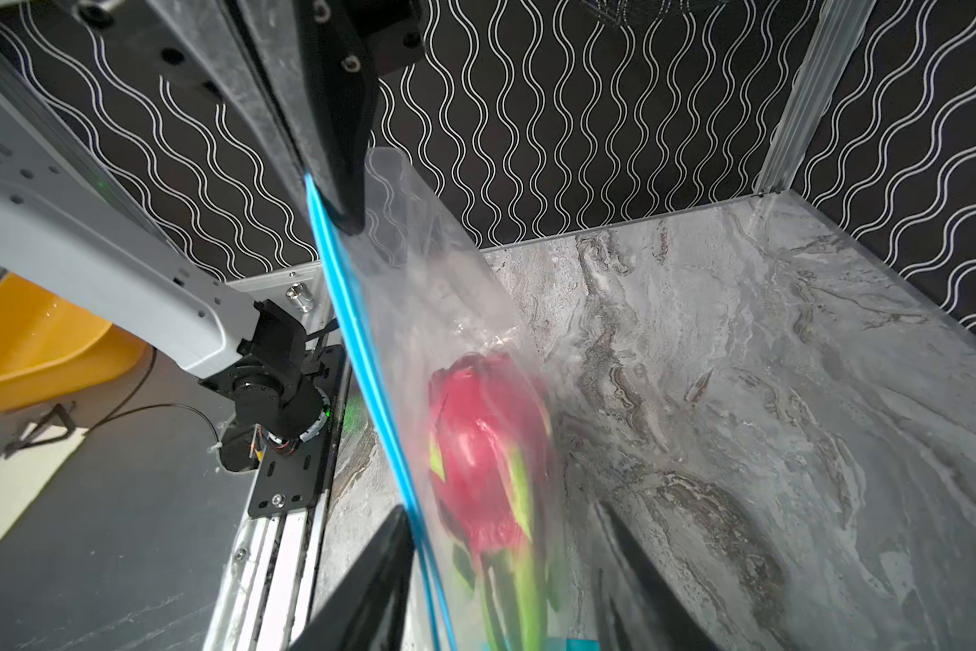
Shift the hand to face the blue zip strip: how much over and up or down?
You'd go 3.1 cm left and 3.4 cm up.
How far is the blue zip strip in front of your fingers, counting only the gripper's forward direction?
Close to 0.7 cm.
